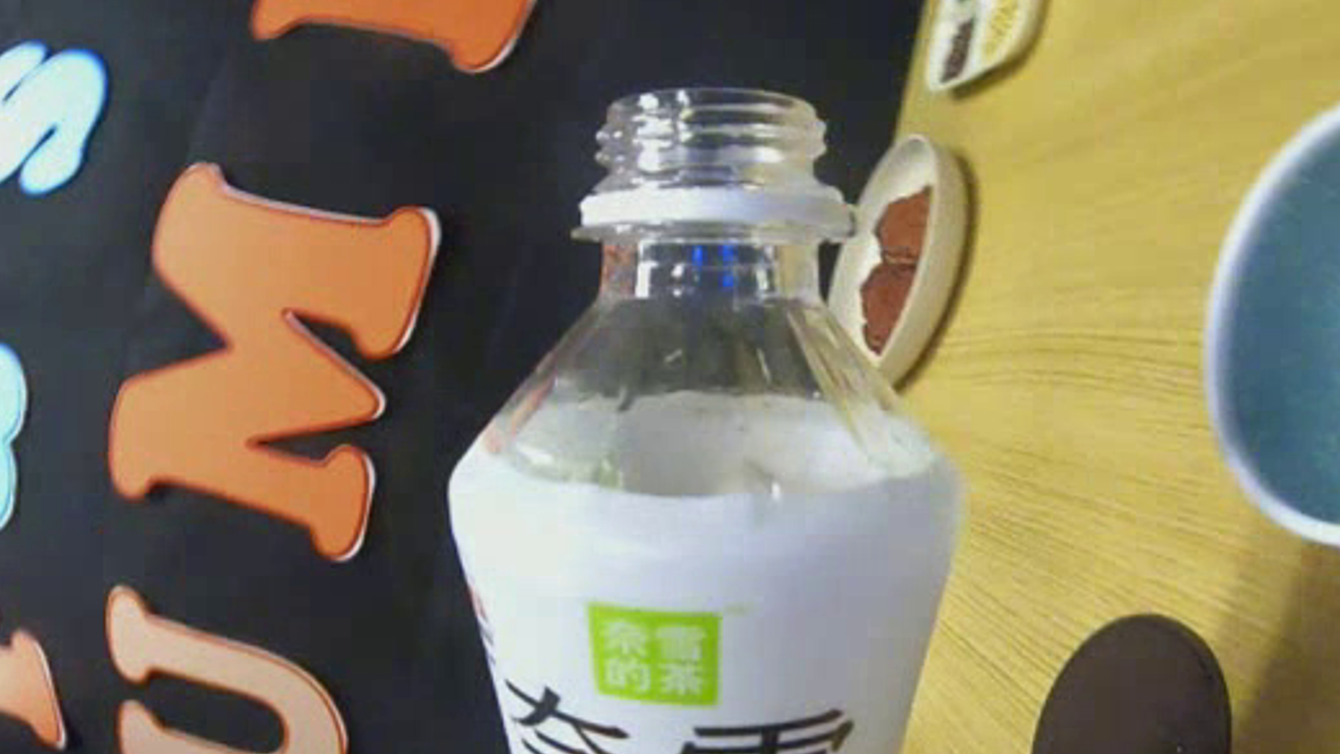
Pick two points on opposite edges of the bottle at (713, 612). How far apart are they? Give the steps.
Physical size ≈ 5.2 cm
Edge pixels: (488, 661), (950, 562)
Apparent size = √((950 - 488)² + (661 - 562)²) = 472 px
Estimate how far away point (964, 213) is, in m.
0.471
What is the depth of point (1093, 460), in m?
0.296
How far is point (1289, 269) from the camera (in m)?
0.116
